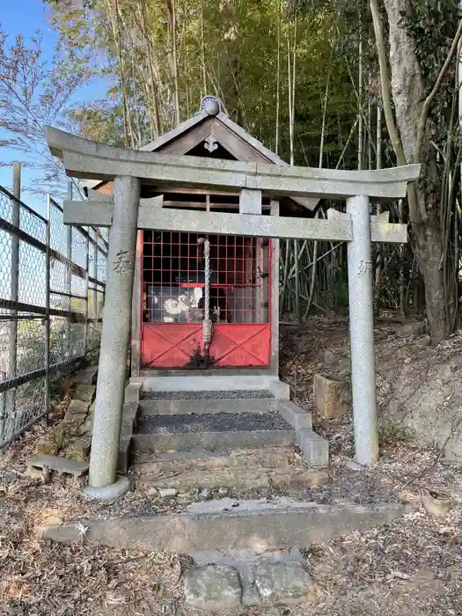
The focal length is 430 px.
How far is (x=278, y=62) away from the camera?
23.3ft

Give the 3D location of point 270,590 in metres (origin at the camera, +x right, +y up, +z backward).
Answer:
(0.22, -1.55, -2.37)

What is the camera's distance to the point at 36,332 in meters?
4.11

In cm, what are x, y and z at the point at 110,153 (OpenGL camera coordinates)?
(-88, 113, -316)

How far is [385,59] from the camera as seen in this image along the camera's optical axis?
4.60 m

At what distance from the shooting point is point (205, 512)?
291 centimetres

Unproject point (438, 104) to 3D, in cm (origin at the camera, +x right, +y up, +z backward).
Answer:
(224, 220, -466)

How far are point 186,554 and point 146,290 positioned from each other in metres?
4.31

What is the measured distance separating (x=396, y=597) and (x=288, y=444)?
175cm

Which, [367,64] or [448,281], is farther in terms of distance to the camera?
[367,64]

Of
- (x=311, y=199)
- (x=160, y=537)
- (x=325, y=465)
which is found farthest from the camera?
(x=311, y=199)

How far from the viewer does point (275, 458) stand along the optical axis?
3.69 m

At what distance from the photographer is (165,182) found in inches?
132

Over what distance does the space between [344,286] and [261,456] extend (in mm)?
5474

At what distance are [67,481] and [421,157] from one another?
4.54 m

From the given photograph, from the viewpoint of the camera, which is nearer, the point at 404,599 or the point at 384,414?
the point at 404,599

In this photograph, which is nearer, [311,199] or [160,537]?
[160,537]

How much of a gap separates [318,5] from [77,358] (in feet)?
18.4

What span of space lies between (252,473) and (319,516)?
712mm

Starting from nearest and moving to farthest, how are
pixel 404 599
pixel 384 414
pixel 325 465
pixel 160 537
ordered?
pixel 404 599 → pixel 160 537 → pixel 325 465 → pixel 384 414

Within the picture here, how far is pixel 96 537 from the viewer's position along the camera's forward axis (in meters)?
2.67

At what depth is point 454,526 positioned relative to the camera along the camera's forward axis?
2865 mm

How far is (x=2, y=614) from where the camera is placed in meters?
2.06
